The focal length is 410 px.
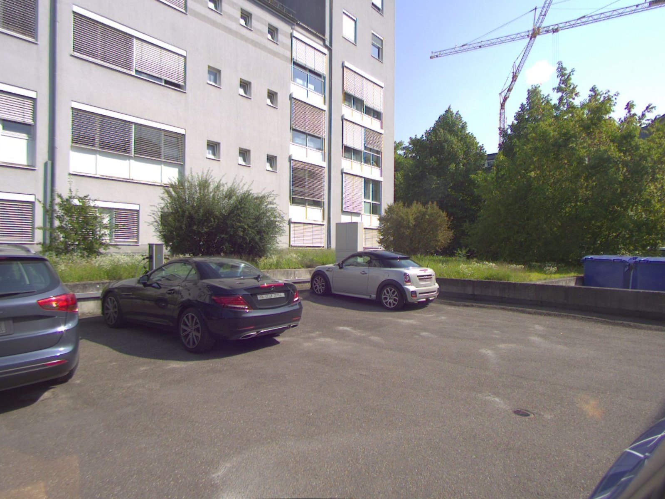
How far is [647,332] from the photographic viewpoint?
768cm

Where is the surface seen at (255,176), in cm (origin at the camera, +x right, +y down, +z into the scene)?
(-360, -326, 1902)

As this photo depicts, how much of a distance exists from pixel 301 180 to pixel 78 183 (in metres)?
13.1

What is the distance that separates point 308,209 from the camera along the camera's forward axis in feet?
72.2

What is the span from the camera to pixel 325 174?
22984 millimetres

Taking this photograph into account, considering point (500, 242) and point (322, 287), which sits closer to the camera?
point (322, 287)

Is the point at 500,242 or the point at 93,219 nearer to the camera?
the point at 93,219

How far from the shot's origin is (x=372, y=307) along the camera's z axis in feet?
33.5

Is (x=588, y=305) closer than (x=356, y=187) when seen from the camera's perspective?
Yes

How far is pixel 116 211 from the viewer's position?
14118 millimetres

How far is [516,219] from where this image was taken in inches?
726

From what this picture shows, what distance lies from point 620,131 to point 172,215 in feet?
54.0

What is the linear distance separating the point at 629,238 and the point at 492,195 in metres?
5.63

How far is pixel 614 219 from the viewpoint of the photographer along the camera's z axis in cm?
1749

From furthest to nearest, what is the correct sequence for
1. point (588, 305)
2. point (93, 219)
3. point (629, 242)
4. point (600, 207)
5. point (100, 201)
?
1. point (629, 242)
2. point (600, 207)
3. point (100, 201)
4. point (93, 219)
5. point (588, 305)

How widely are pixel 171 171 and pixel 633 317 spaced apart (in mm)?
14931

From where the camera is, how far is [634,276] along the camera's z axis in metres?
13.1

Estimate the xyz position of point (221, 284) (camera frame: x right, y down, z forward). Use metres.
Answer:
(-1.53, 0.46, 5.57)

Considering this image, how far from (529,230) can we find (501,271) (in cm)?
790

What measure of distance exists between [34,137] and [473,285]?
13670mm

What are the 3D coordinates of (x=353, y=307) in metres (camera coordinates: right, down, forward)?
(0.50, 1.35, 10.07)

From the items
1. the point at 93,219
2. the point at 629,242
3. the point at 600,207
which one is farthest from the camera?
the point at 629,242

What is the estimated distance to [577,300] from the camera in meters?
9.67
